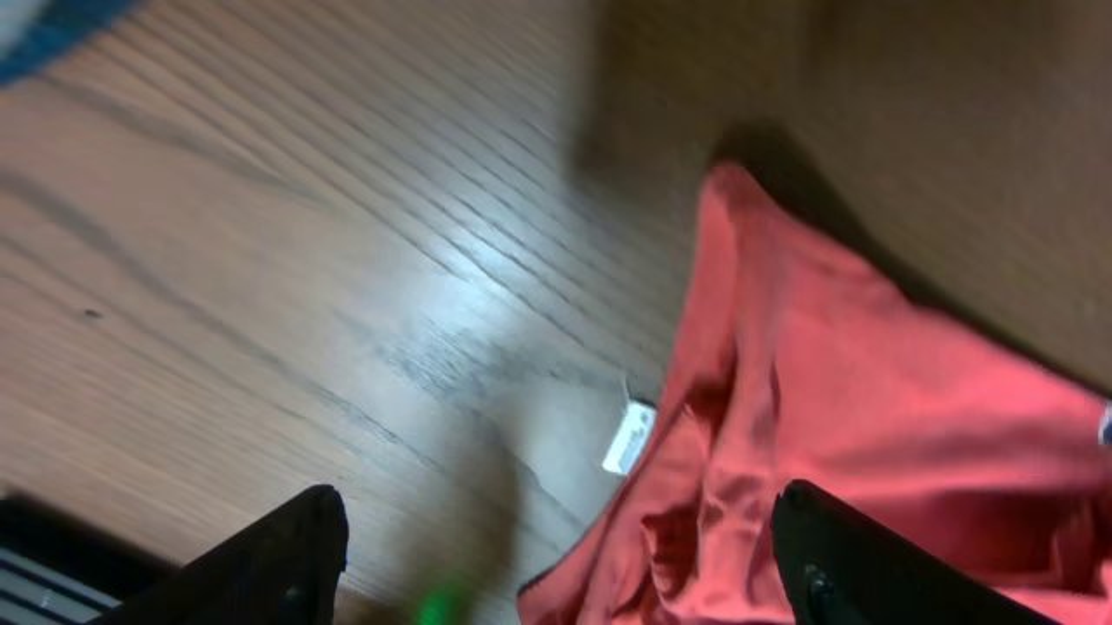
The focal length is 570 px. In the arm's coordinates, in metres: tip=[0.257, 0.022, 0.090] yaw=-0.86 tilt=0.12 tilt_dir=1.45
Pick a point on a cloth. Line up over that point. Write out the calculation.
Cloth: pixel (836, 389)
Spot straight below the gripper: (582, 302)
Offset right in the image ≈ 0.089 m
Offset up in the image ≈ -0.027 m
Image right, in the arm's axes = (cos(yaw), sin(yaw)) = (cos(-0.86), sin(-0.86)) = (0.652, -0.758)
Image up, in the arm's axes = (-sin(yaw), cos(yaw)) = (0.758, 0.652)
Move = offset right × image right + offset up × image up = 0.089 × (0.652, -0.758) + (-0.027) × (0.758, 0.652) = (0.038, -0.085) m
Target = tip + move = (0.257, 0.022) + (0.038, -0.085) = (0.295, -0.063) m
Distance to move = √(0.038² + (-0.085)²) = 0.093 m
Lined up already (within 0.02 m)? 0.093 ≥ 0.02, so no
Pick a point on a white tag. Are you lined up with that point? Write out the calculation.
White tag: pixel (631, 436)
Spot straight below the gripper: (582, 302)
Offset right in the image ≈ 0.020 m
Offset up in the image ≈ -0.052 m
Image right, in the arm's axes = (cos(yaw), sin(yaw)) = (cos(-0.86), sin(-0.86)) = (0.652, -0.758)
Image up, in the arm's axes = (-sin(yaw), cos(yaw)) = (0.758, 0.652)
Move = offset right × image right + offset up × image up = 0.020 × (0.652, -0.758) + (-0.052) × (0.758, 0.652) = (-0.026, -0.049) m
Target = tip + move = (0.257, 0.022) + (-0.026, -0.049) = (0.231, -0.027) m
Distance to move = √((-0.026)² + (-0.049)²) = 0.055 m
Lined up (within 0.02 m)? 0.055 ≥ 0.02, so no
